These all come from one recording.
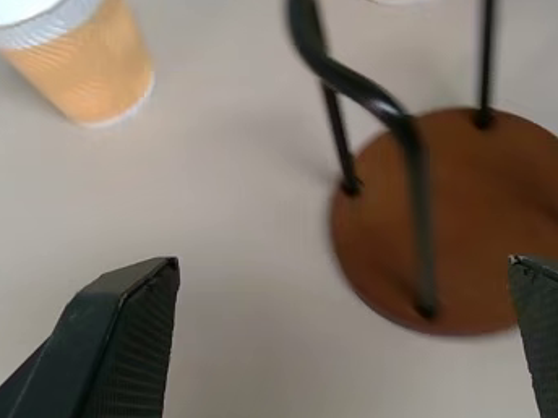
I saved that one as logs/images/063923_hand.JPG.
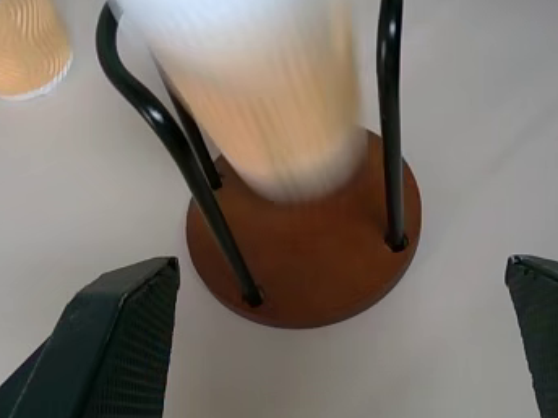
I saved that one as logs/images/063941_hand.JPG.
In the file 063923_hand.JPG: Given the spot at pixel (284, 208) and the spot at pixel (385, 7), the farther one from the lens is the spot at pixel (385, 7).
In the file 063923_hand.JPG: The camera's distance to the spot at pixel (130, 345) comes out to 7.7 centimetres.
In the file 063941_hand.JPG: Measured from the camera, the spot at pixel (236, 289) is 27.0 centimetres away.
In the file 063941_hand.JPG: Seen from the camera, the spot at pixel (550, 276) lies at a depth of 9.1 centimetres.
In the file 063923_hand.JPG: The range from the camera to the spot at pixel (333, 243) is 27.8 centimetres.
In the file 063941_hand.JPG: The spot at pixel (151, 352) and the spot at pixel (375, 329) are 18.6 centimetres apart.
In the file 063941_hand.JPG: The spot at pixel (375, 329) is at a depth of 26.1 centimetres.
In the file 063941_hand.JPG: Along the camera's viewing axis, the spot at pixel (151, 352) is 8.7 centimetres out.
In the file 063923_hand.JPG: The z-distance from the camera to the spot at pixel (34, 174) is 34.4 centimetres.
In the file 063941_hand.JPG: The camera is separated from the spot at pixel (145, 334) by 8.3 centimetres.
